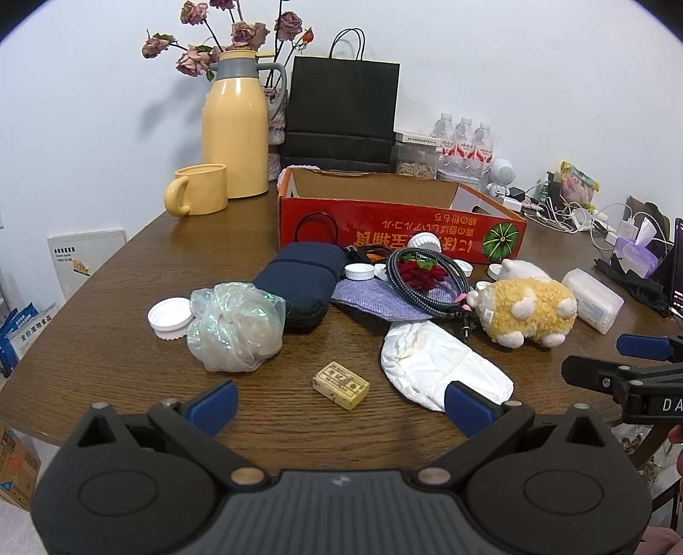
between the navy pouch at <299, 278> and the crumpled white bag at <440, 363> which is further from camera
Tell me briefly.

That's the navy pouch.

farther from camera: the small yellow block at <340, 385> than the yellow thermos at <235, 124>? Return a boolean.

False

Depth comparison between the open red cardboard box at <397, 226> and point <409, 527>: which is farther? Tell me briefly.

The farther one is the open red cardboard box at <397, 226>.

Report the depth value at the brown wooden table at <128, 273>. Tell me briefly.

About 315 mm from the camera.

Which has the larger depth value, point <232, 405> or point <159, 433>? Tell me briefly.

I think point <232, 405>.

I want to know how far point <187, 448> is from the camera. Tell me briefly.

Point <187, 448> sits about 67 mm away.

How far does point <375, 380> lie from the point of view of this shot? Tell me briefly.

Estimated at 216 mm.

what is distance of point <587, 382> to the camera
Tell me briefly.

Estimated at 143 mm.

